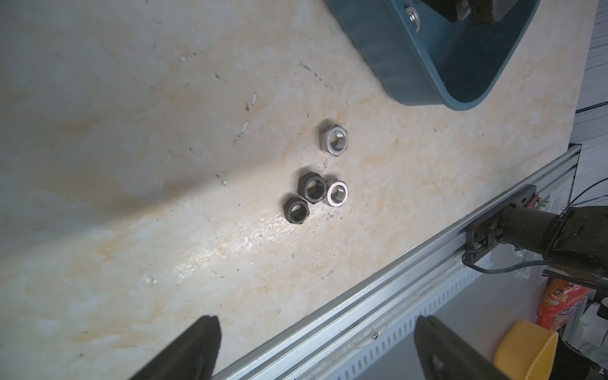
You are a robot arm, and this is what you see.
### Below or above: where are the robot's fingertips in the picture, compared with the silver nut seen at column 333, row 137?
below

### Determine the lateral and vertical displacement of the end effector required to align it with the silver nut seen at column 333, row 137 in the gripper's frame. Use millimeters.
right 21 and up 48

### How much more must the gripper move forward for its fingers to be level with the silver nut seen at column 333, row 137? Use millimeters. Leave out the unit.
139

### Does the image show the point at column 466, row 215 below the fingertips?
no

